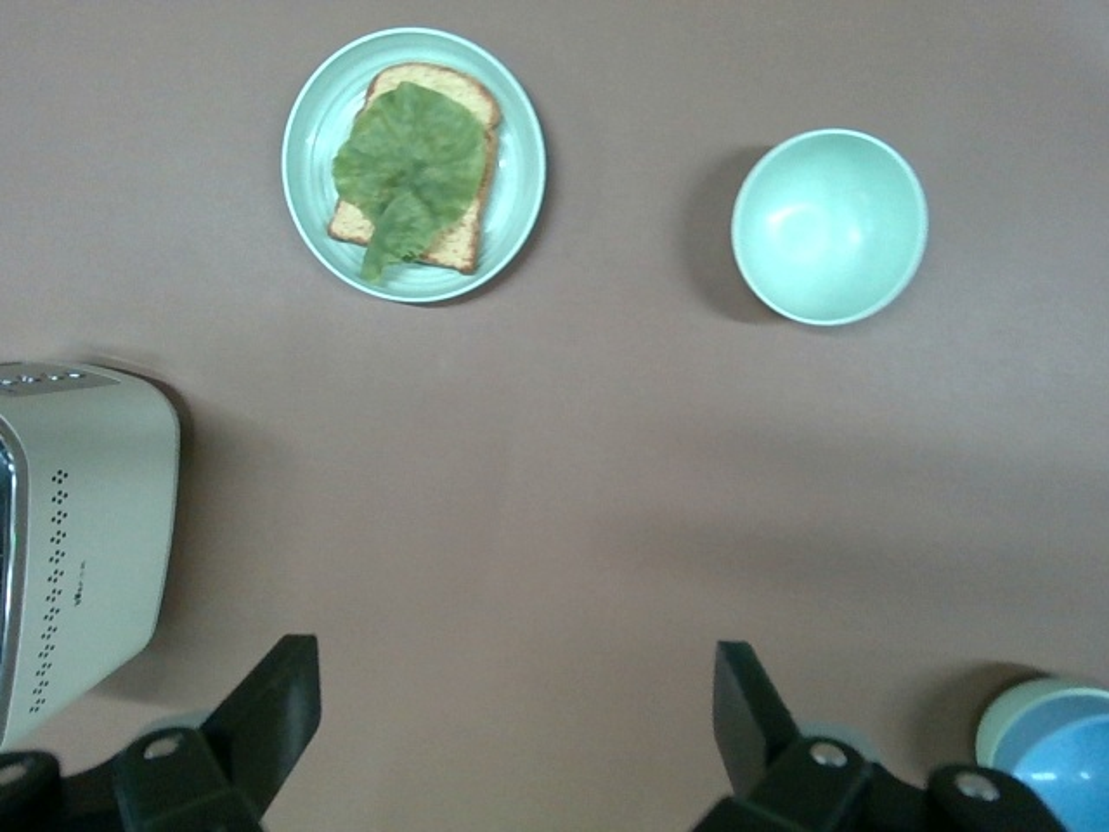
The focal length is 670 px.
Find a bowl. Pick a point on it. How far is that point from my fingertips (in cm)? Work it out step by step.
Where the fingertips would meet: at (517, 677), depth ≈ 16.4 cm
Bowl: at (829, 217), depth ≈ 51.3 cm
Ahead = object depth - fingertip depth = 51.3 - 16.4 = 34.9 cm
Right of the fingertips ≈ 21.7 cm
Down from the fingertips ≈ -22.0 cm
Straight-line distance = √(ahead² + right² + down²) = √(34.9² + 21.7² + (-22.0)²) = 46.6 cm
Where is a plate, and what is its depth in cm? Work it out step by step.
Location: (333, 96)
Opposite edges: (283, 165), (544, 165)
Size in pixels = 544 - 283 = 261 px
Real size ≈ 19.9 cm
Distance from the camera = focal length · real size / size in pixels = 670 · 19.9 / 261 = 51.1 cm
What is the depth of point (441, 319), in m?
0.543
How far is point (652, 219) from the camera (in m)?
0.527
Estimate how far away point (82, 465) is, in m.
0.439
